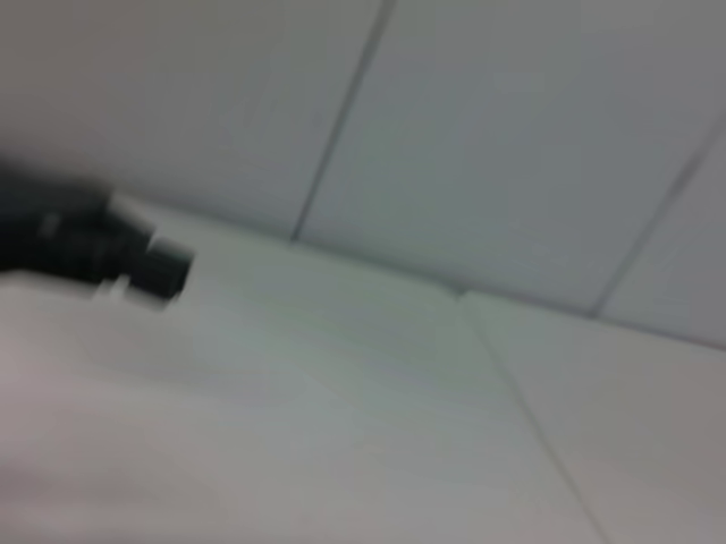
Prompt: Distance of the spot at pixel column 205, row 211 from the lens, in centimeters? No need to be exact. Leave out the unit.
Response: 66

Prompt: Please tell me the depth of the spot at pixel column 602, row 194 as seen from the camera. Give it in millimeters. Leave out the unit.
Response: 754

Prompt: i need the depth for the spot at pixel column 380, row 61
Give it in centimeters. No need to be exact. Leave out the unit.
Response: 62

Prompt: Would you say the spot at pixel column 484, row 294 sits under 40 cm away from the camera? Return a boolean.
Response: false

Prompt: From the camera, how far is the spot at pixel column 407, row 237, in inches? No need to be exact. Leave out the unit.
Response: 28

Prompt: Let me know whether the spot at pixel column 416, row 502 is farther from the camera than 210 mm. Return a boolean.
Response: true

